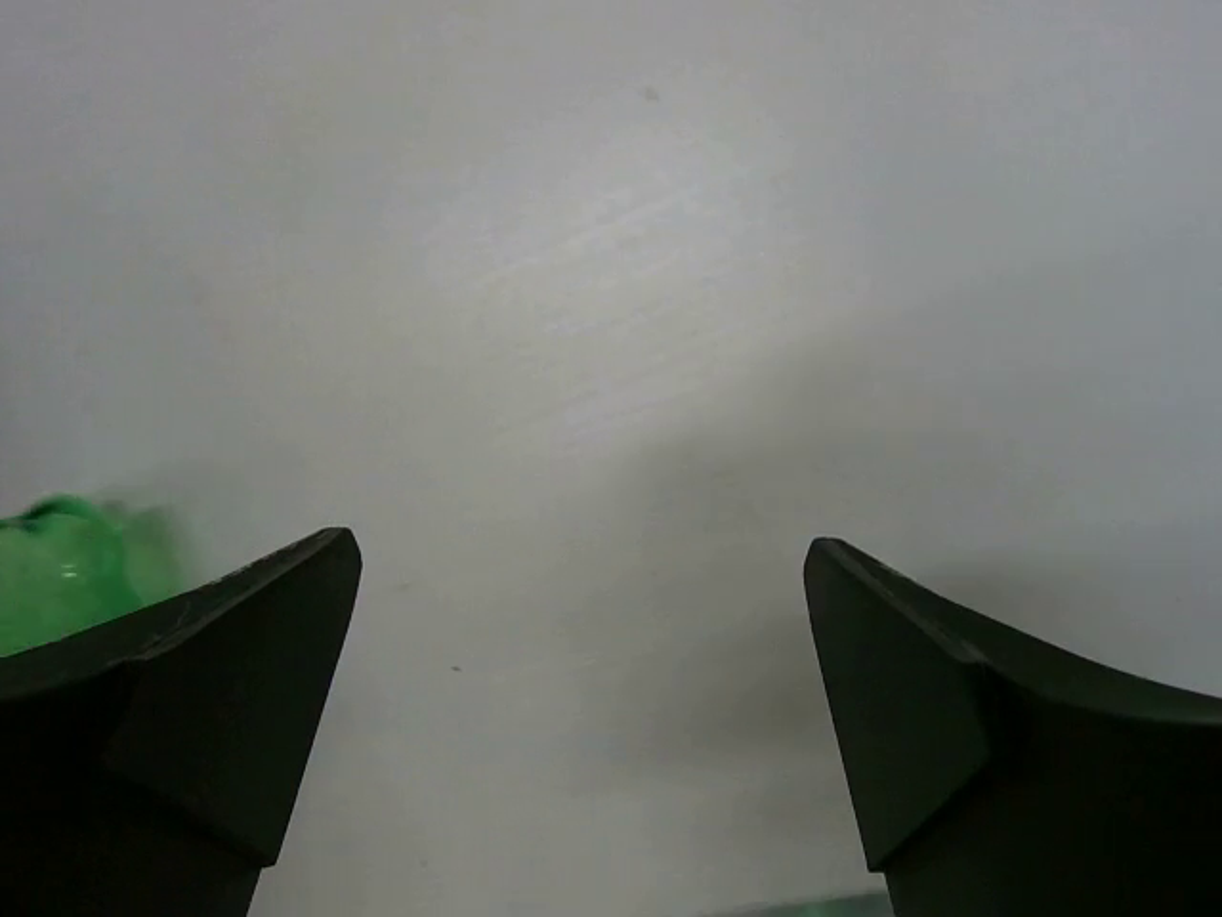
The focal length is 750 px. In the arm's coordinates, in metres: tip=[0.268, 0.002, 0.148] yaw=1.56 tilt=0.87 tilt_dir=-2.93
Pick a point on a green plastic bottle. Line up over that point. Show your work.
Green plastic bottle: pixel (54, 570)
Spot straight below the gripper: (684, 500)
Error right in the picture: about -0.236 m
Error up in the picture: about -0.031 m
Picture right, in the arm's axes = (cos(yaw), sin(yaw)) = (cos(1.56), sin(1.56)) = (0.011, 1.000)
Picture up, in the arm's axes = (-sin(yaw), cos(yaw)) = (-1.000, 0.011)
Move = error right * picture right + error up * picture up = -0.236 * (0.011, 1.000) + (-0.031) * (-1.000, 0.011) = (0.028, -0.236) m
Goal = tip + move = (0.268, 0.002) + (0.028, -0.236) = (0.296, -0.234) m
Distance to move = sqrt(0.028^2 + (-0.236)^2) = 0.238 m
Lined up already (within 0.02 m)? 0.238 >= 0.02, so no
